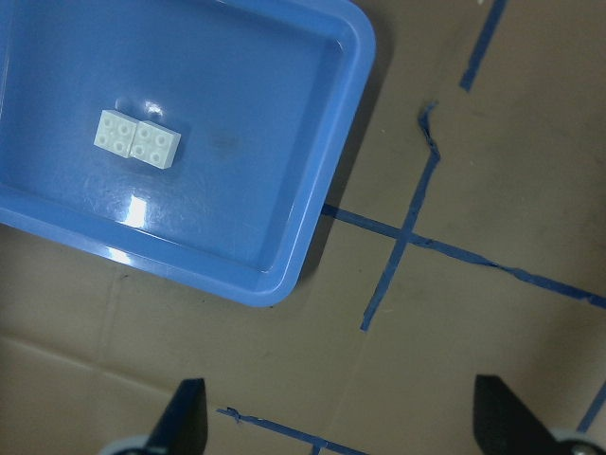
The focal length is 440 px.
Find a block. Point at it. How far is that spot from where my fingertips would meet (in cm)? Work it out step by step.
Where the fingertips would meet: pixel (338, 389), depth ≈ 16.0 cm
Block: pixel (116, 128), depth ≈ 37.8 cm
Ahead = object depth - fingertip depth = 37.8 - 16.0 = 21.8 cm
Right of the fingertips ≈ -17.7 cm
Down from the fingertips ≈ -14.3 cm
Straight-line distance = sqrt(ahead^2 + right^2 + down^2) = sqrt(21.8^2 + (-17.7)^2 + (-14.3)^2) = 31.5 cm
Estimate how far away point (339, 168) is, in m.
0.390
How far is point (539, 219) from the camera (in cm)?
38.6
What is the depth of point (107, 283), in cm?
43.6
